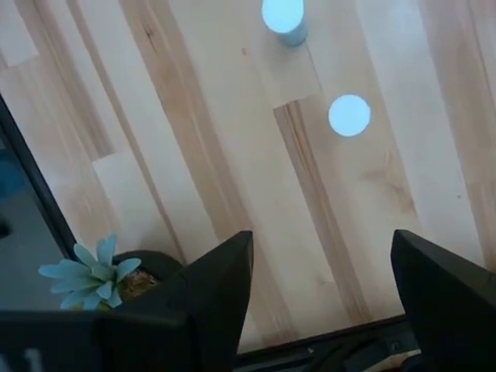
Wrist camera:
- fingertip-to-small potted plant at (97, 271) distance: 207 millimeters
